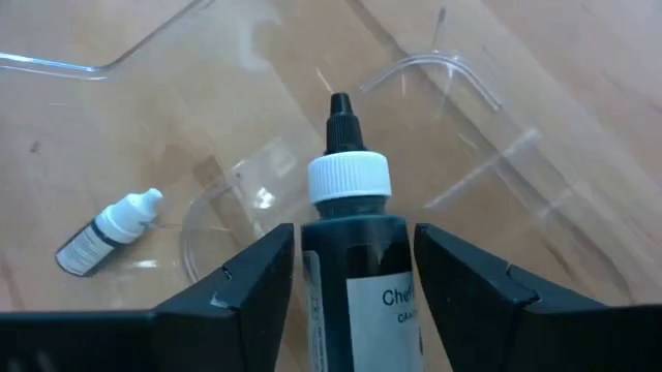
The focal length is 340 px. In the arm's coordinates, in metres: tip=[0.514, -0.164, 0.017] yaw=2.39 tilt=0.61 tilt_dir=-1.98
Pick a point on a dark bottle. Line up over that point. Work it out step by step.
Dark bottle: at (364, 332)
Going straight down, the gripper lands at: (362, 242)
Gap right in the picture ≈ 0.003 m
Gap up in the picture ≈ -0.023 m
Picture right, in the arm's axes = (cos(yaw), sin(yaw)) = (cos(2.39), sin(2.39)) = (-0.731, 0.683)
Picture up, in the arm's axes = (-sin(yaw), cos(yaw)) = (-0.683, -0.731)
Move = gap right × picture right + gap up × picture up = 0.003 × (-0.731, 0.683) + (-0.023) × (-0.683, -0.731) = (0.014, 0.019) m
New position = tip + move = (0.514, -0.164) + (0.014, 0.019) = (0.528, -0.145) m
Length of the move = √(0.014² + 0.019²) = 0.024 m
Lined up already (within 0.02 m)? 0.024 ≥ 0.02, so no
